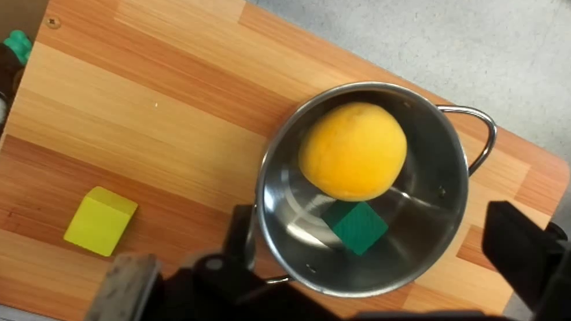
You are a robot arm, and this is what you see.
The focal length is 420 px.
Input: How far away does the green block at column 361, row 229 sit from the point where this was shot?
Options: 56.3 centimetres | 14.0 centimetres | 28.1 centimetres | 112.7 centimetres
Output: 28.1 centimetres
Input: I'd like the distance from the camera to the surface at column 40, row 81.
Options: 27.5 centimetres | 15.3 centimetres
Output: 27.5 centimetres
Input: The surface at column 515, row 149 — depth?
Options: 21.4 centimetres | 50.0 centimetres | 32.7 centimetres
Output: 32.7 centimetres
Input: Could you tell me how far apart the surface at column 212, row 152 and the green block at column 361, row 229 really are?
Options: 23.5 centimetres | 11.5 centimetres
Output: 11.5 centimetres
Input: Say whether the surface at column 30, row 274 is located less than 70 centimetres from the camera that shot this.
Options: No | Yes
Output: Yes
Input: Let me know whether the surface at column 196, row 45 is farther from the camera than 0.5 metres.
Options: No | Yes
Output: No
